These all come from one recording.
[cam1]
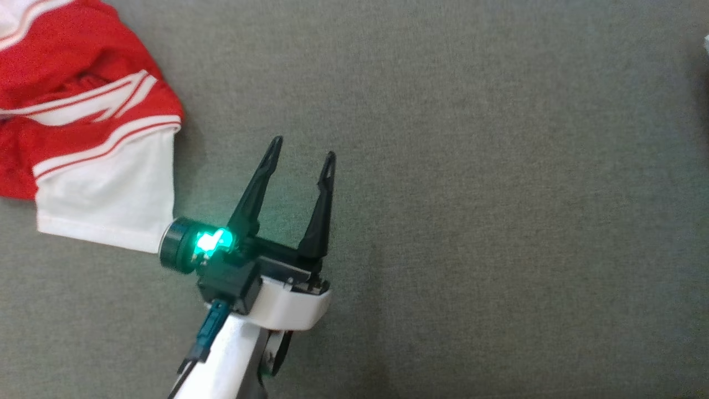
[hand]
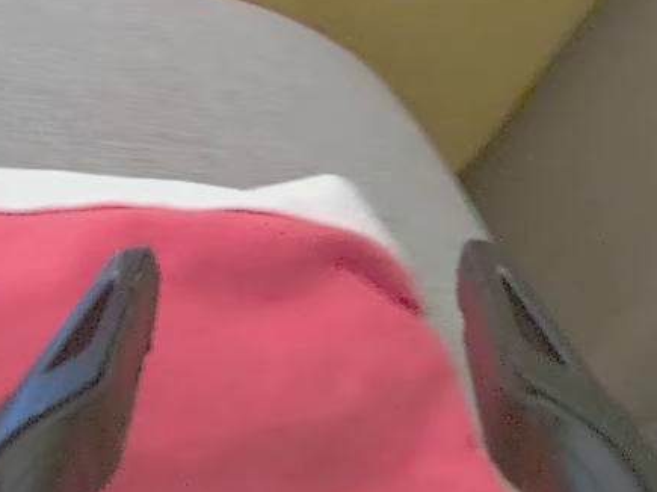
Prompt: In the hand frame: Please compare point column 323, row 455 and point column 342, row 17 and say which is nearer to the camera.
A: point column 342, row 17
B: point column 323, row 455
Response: B

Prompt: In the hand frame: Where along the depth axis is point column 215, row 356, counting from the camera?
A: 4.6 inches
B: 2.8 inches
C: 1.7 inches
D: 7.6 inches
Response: D

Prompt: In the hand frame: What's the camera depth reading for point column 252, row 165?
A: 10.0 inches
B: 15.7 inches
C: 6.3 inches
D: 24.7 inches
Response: A

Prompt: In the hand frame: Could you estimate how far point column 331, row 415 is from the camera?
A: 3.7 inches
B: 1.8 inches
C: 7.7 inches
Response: C

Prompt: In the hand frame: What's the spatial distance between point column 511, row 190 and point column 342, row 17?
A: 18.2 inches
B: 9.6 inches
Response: B

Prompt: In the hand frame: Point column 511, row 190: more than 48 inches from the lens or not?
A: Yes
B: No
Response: B

